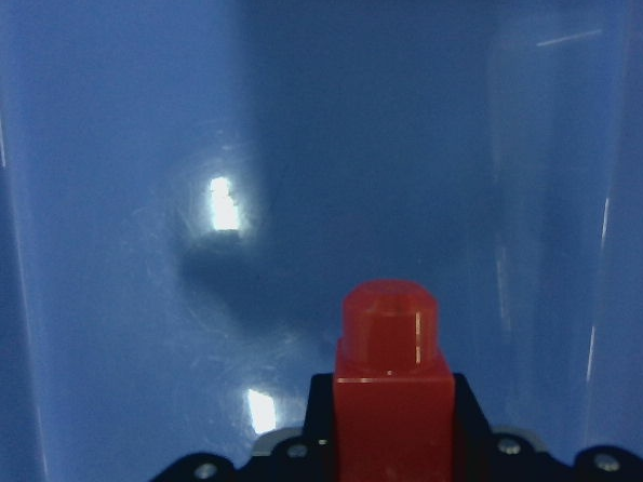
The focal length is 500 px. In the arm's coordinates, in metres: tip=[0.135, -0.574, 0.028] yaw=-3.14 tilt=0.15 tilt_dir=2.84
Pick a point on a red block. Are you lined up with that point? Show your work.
Red block: at (391, 396)
Where the gripper would land: (369, 360)
Gap right in the image ≈ -0.004 m
Gap up in the image ≈ 0.018 m (measured in the arm's xy plane; from this camera angle, the point appears below the landing spot)
Image right, in the arm's axes = (cos(yaw), sin(yaw)) = (cos(-3.14), sin(-3.14)) = (-1.000, -0.002)
Image up, in the arm's axes = (-sin(yaw), cos(yaw)) = (0.002, -1.000)
Move = gap right × image right + gap up × image up = -0.004 × (-1.000, -0.002) + 0.018 × (0.002, -1.000) = (0.004, -0.018) m
Target = tip + move = (0.135, -0.574) + (0.004, -0.018) = (0.139, -0.592) m
Length of the move = √(0.004² + (-0.018)²) = 0.018 m
Lined up (within 0.02 m)? 0.018 < 0.02, so yes
